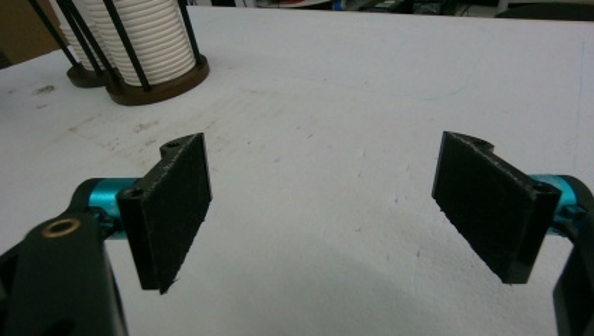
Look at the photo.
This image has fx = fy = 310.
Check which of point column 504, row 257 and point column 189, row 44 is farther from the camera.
point column 189, row 44
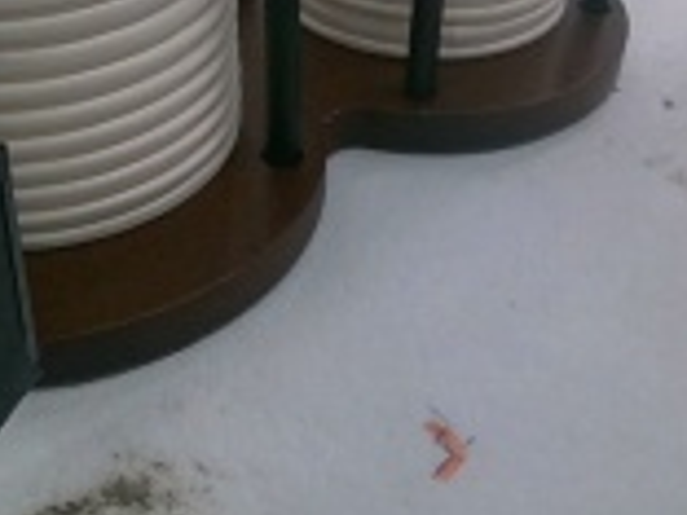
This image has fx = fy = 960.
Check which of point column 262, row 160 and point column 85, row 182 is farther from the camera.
point column 262, row 160
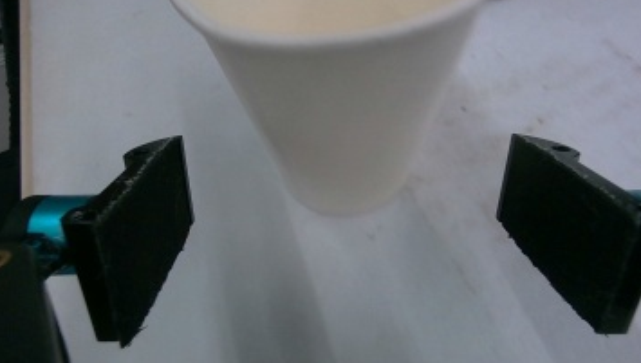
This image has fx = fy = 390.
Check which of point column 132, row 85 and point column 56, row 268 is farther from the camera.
point column 132, row 85
